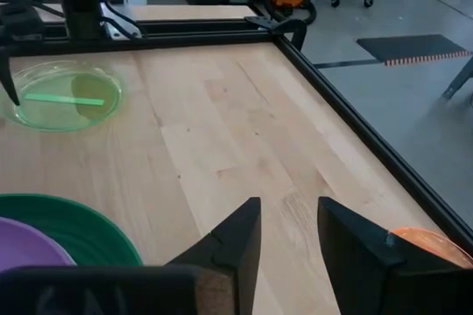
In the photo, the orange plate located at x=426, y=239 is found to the right of the gripper.
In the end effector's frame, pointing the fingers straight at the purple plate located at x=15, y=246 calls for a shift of 178 millimeters left and 67 millimeters down.
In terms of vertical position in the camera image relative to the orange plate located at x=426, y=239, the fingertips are further up.
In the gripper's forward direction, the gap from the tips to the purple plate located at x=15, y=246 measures 62 millimeters.
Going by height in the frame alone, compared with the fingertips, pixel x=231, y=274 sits lower.
